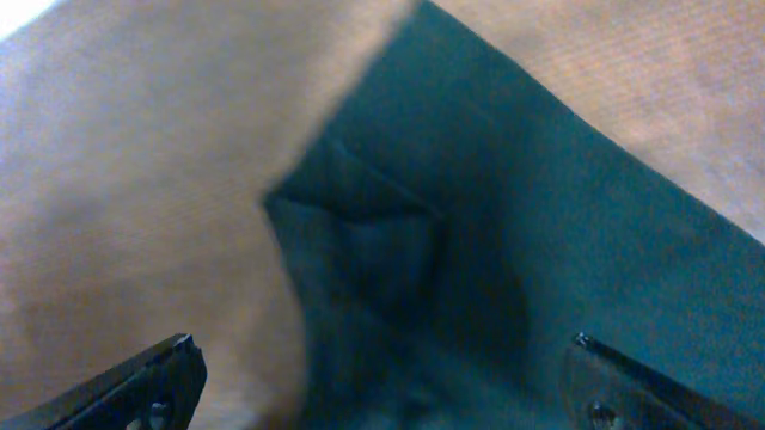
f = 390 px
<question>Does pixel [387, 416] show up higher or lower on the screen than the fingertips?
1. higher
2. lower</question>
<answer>2</answer>
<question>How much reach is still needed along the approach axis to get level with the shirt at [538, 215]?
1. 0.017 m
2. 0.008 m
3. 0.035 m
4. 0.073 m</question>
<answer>3</answer>
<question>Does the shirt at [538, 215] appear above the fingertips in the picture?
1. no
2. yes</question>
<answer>2</answer>
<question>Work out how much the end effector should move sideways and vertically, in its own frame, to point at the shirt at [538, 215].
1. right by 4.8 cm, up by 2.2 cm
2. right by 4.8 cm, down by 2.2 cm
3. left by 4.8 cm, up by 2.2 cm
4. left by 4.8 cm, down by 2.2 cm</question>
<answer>1</answer>
